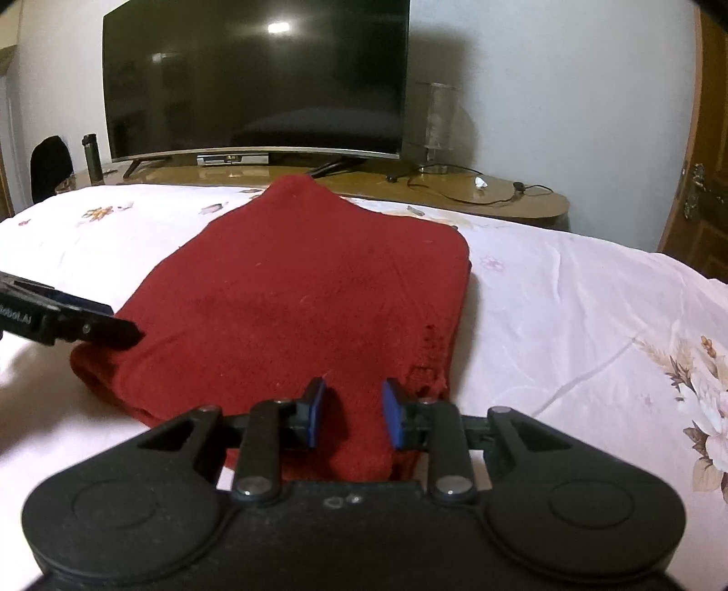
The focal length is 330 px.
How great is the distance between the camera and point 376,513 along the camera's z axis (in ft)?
0.17

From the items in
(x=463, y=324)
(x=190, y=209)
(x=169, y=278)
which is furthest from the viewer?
(x=190, y=209)

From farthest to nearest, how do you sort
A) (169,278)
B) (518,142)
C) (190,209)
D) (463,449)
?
(518,142)
(190,209)
(169,278)
(463,449)

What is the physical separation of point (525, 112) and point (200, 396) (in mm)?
1112

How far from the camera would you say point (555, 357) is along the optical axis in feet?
0.70

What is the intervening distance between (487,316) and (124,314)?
25.7 cm

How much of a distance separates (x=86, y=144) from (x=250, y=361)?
56.02 inches

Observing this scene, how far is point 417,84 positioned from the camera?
766 millimetres

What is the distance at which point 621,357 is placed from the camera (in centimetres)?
21.3

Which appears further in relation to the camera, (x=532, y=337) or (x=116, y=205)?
(x=116, y=205)

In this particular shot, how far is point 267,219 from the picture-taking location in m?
0.26

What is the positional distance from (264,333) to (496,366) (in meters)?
0.14

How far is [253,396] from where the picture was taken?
0.15 metres

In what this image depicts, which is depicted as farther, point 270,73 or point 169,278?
point 270,73

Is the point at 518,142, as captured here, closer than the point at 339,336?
No

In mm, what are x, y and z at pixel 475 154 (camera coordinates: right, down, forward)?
(379, -494, 961)

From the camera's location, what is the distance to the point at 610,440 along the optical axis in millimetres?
154

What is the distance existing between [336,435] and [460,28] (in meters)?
1.12

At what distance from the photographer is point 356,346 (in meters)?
0.17

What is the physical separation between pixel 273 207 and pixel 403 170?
2.309 feet

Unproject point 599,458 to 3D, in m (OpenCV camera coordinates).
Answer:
(0.055, 0.034, 0.057)

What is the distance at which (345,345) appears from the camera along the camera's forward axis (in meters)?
0.17

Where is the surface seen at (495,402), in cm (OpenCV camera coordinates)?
(8.1, 5.4, 18.2)
